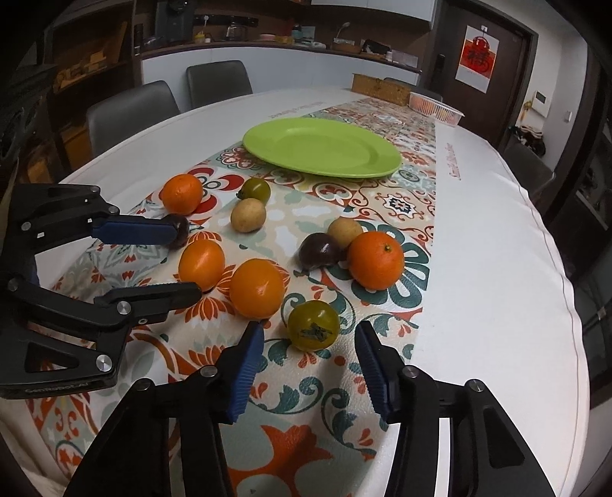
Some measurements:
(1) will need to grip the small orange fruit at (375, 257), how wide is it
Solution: Maybe 38 millimetres.
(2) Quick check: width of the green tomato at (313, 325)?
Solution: roughly 28 millimetres
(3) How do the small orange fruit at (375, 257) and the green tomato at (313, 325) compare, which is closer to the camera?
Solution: Looks like the green tomato.
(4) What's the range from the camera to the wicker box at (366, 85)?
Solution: Approximately 805 millimetres.
